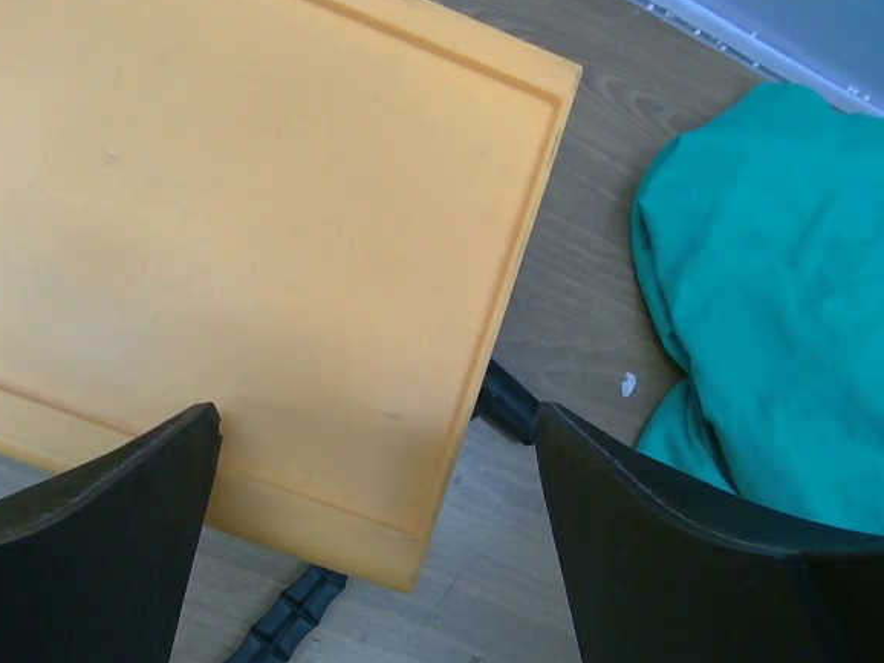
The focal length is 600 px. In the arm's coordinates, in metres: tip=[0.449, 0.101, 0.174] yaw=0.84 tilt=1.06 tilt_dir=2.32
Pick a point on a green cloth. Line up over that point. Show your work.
Green cloth: pixel (759, 209)
Spot straight below the gripper: (369, 420)
Offset right in the image ≈ 0.204 m
Offset up in the image ≈ 0.108 m
Image right, in the arm's axes = (cos(yaw), sin(yaw)) = (cos(0.84), sin(0.84)) = (0.667, 0.745)
Image up, in the arm's axes = (-sin(yaw), cos(yaw)) = (-0.745, 0.667)
Move = offset right × image right + offset up × image up = 0.204 × (0.667, 0.745) + 0.108 × (-0.745, 0.667) = (0.056, 0.224) m
Target = tip + move = (0.449, 0.101) + (0.056, 0.224) = (0.505, 0.325) m
Distance to move = √(0.056² + 0.224²) = 0.231 m
Lined up before moving (within 0.02 m)? 0.231 ≥ 0.02, so no
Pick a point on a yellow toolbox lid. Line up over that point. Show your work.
Yellow toolbox lid: pixel (247, 190)
Spot straight below the gripper: (369, 420)
Offset right in the image ≈ -0.033 m
Offset up in the image ≈ 0.063 m
Image right, in the arm's axes = (cos(yaw), sin(yaw)) = (cos(0.84), sin(0.84)) = (0.667, 0.745)
Image up, in the arm's axes = (-sin(yaw), cos(yaw)) = (-0.745, 0.667)
Move = offset right × image right + offset up × image up = -0.033 × (0.667, 0.745) + 0.063 × (-0.745, 0.667) = (-0.069, 0.017) m
Target = tip + move = (0.449, 0.101) + (-0.069, 0.017) = (0.380, 0.118) m
Distance to move = √((-0.069)² + 0.017²) = 0.071 m
Lined up before moving (within 0.02 m)? 0.071 ≥ 0.02, so no
